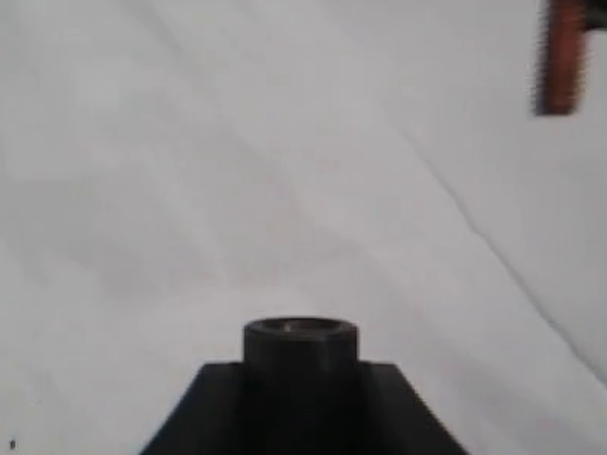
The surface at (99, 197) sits 17 inches from the camera.
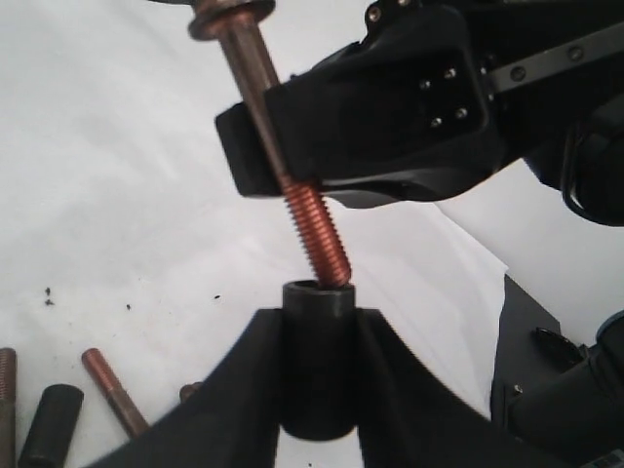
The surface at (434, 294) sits 20 inches from the camera.
